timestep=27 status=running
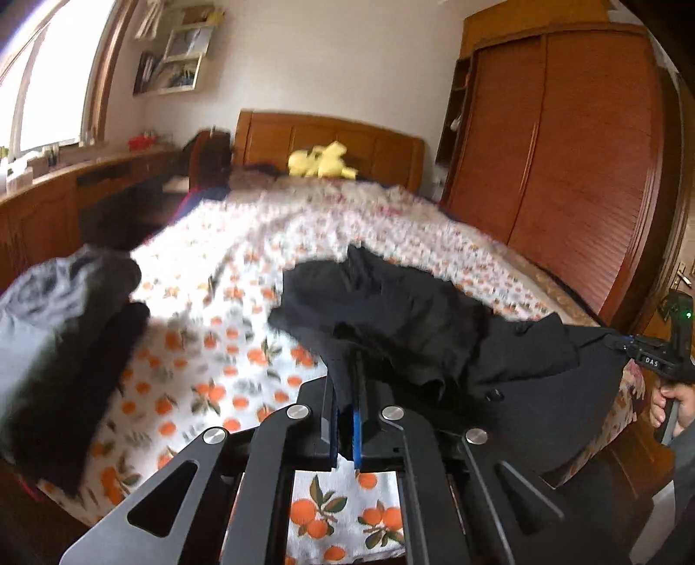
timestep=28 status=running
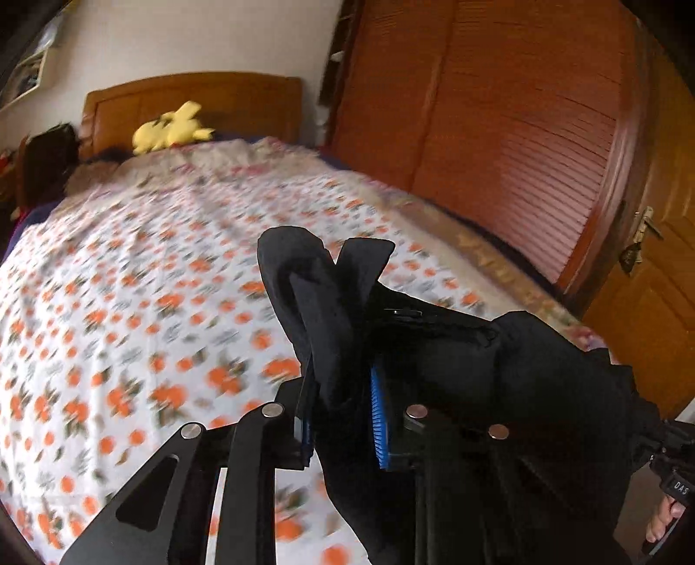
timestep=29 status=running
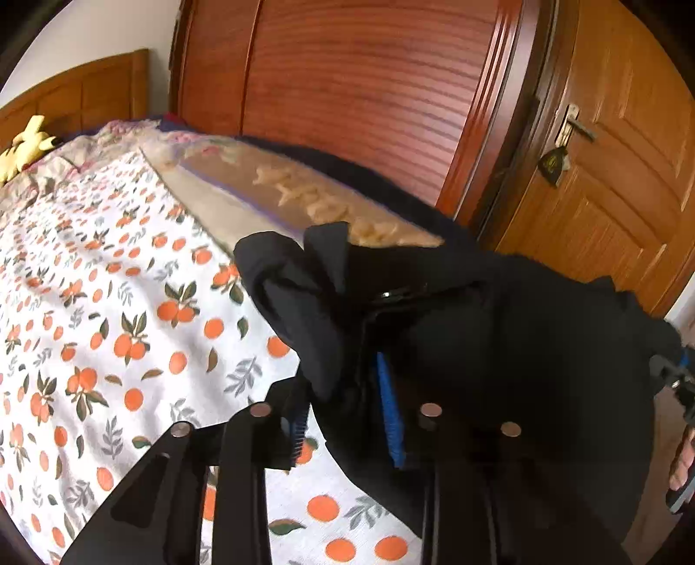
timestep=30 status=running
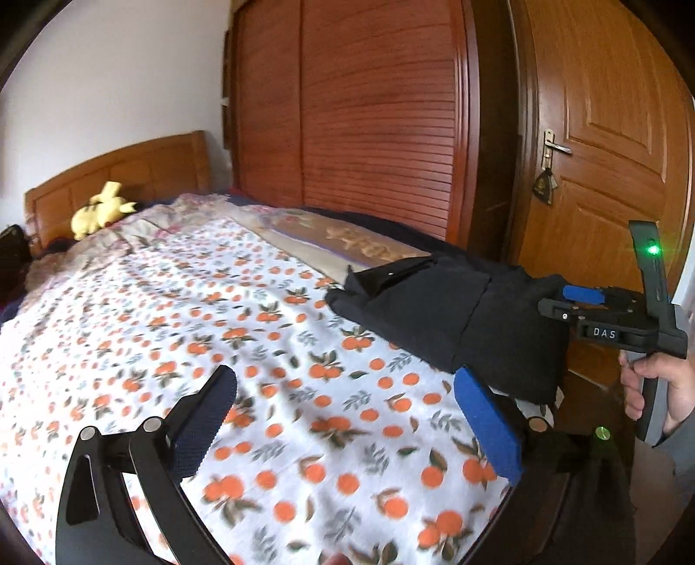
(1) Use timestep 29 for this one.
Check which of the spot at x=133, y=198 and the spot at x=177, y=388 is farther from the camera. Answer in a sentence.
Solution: Of the spot at x=133, y=198 and the spot at x=177, y=388, the one with the larger depth is the spot at x=133, y=198.
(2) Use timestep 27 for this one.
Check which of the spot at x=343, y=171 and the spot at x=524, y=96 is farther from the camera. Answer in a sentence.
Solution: Measured from the camera, the farther of the spot at x=343, y=171 and the spot at x=524, y=96 is the spot at x=343, y=171.
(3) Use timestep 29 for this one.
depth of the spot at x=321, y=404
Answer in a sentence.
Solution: The spot at x=321, y=404 appears at a camera distance of 0.3 feet.
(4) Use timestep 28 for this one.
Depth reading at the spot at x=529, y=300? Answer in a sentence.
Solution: The z-distance from the camera to the spot at x=529, y=300 is 1.5 feet.
